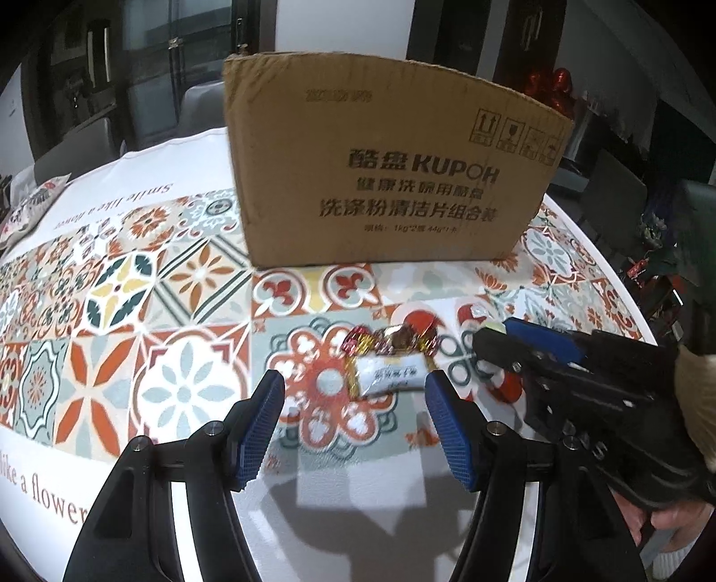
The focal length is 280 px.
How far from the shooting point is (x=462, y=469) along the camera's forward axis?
0.07 meters

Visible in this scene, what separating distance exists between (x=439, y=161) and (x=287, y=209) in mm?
98

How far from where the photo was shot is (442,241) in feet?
0.67

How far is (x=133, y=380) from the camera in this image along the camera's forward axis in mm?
136

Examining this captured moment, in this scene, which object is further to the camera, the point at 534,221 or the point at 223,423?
the point at 534,221

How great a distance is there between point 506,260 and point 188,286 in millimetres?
288

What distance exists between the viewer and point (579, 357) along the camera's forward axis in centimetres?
11.6

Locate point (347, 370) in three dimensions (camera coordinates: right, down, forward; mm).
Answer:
(-5, 39, 160)

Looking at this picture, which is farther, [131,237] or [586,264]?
[586,264]

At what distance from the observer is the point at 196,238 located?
0.22 m

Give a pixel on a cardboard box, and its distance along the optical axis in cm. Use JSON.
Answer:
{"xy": [385, 161], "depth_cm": 14.3}

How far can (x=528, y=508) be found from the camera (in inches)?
4.26

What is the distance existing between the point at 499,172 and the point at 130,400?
0.29m

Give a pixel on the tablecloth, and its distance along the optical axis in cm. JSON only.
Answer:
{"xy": [148, 287], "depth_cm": 18.3}

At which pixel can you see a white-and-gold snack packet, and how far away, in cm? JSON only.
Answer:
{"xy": [389, 376], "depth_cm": 15.0}

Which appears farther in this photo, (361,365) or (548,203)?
(548,203)

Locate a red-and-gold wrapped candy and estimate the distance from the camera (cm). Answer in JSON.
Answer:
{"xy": [394, 339], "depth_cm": 16.2}

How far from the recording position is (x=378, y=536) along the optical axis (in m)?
0.10

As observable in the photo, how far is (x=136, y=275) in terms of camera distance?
0.19 metres

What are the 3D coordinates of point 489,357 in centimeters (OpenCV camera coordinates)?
(7.5, 2.9, 13.9)

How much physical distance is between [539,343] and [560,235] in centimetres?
26.5
